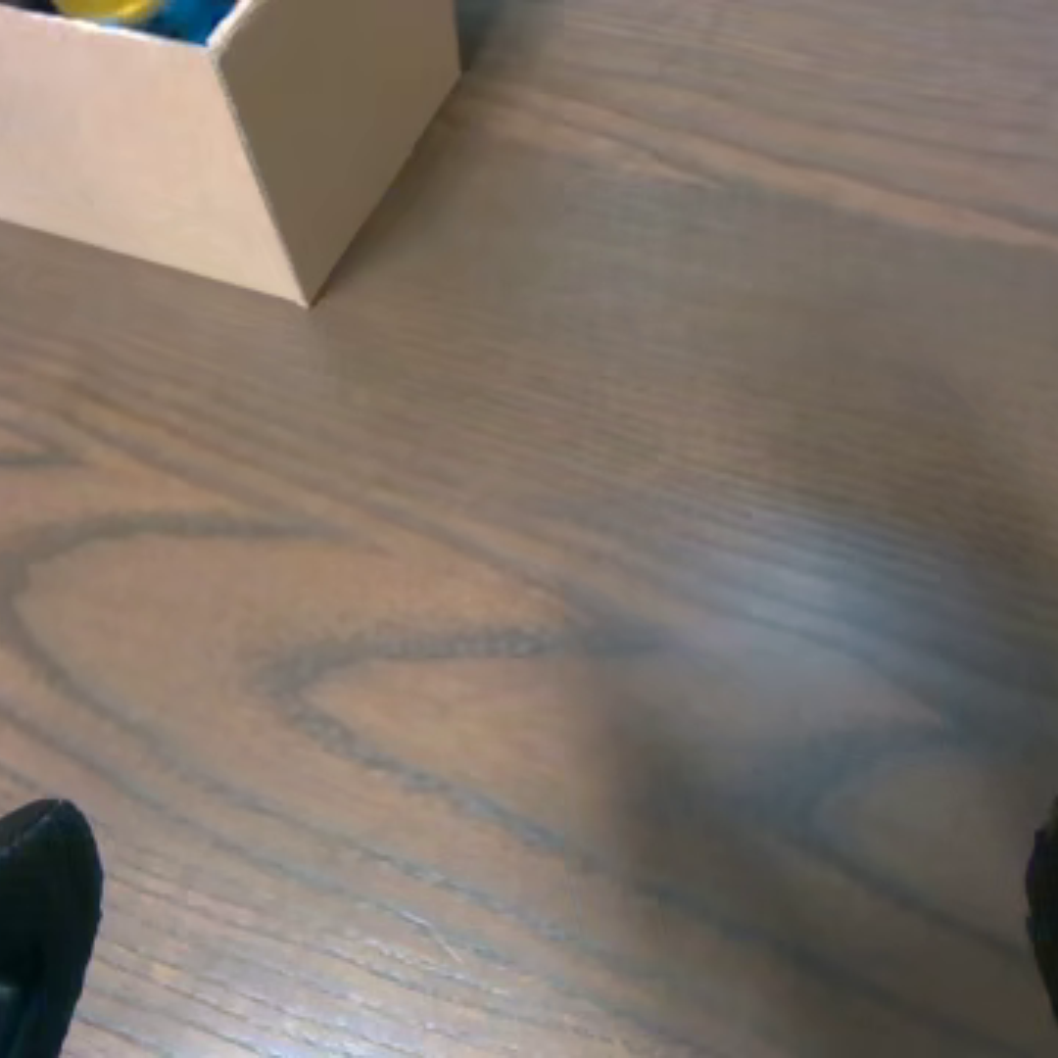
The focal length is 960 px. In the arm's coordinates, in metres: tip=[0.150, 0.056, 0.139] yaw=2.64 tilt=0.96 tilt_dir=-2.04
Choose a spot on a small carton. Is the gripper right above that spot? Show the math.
Small carton: pixel (201, 157)
Going straight down, the gripper lands at: (581, 995)
Gap right in the picture ≈ -0.110 m
Gap up in the picture ≈ 0.218 m
Picture right, in the arm's axes = (cos(yaw), sin(yaw)) = (cos(2.64), sin(2.64)) = (-0.877, 0.481)
Picture up, in the arm's axes = (-sin(yaw), cos(yaw)) = (-0.481, -0.877)
Move = gap right × picture right + gap up × picture up = -0.110 × (-0.877, 0.481) + 0.218 × (-0.481, -0.877) = (-0.008, -0.244) m
New position = tip + move = (0.150, 0.056) + (-0.008, -0.244) = (0.142, -0.188) m
Length of the move = √((-0.008)² + (-0.244)²) = 0.244 m
Lined up (within 0.02 m)? 0.244 ≥ 0.02, so no
